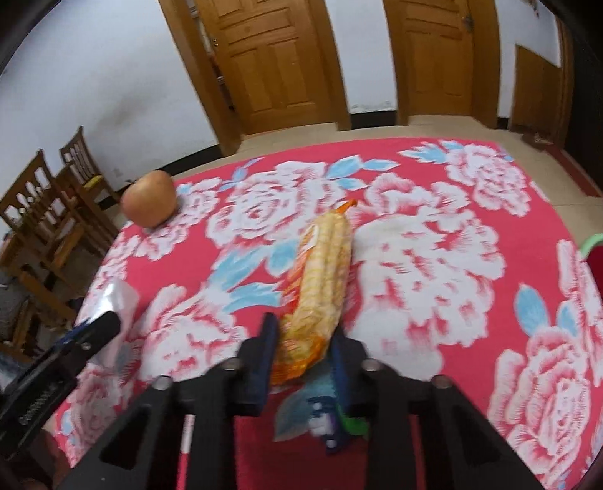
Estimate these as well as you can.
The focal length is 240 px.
[request] What's the camera's distance to the spot at pixel (276, 306) in meters?
[reply] 0.144 metres
[request] Find the distance between the spot at pixel (338, 79) and the camera. Report lengths in meters.
[reply] 1.270 metres
[request] Check whether the distance from the camera to the spot at pixel (175, 202) is below 0.1 metres. Write 1 for yes and 0 for no.
[reply] 0
[request] Out of the spot at pixel (461, 343) and the spot at pixel (424, 134), which one is the farther away?
[reply] the spot at pixel (424, 134)
[request] Which would the camera see as farther away: the spot at pixel (413, 294) or the spot at pixel (156, 118)?
[reply] the spot at pixel (156, 118)
[request] How far are the spot at pixel (175, 202) and the spot at pixel (156, 118) from each other in meters?
[reply] 1.752 metres
